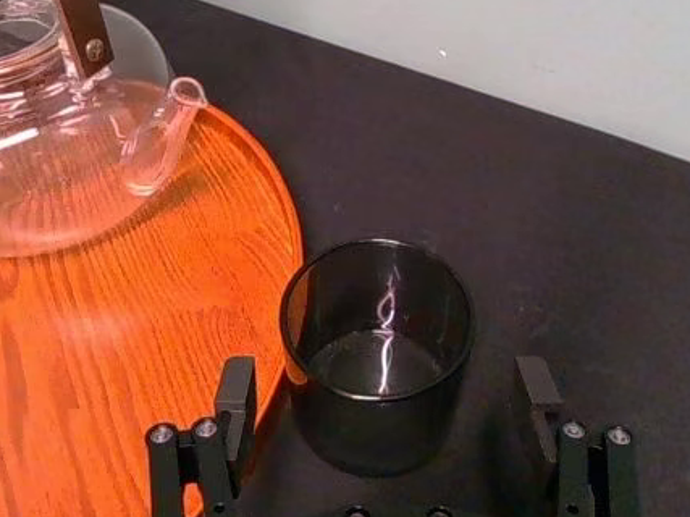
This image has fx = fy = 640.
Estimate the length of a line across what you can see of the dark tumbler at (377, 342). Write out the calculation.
Real size ≈ 8.4 cm
Edges: (377, 239), (377, 474)
Apparent size = 474 − 239 = 235 px
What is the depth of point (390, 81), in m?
0.419
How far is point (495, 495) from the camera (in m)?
0.225
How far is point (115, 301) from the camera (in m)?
0.285
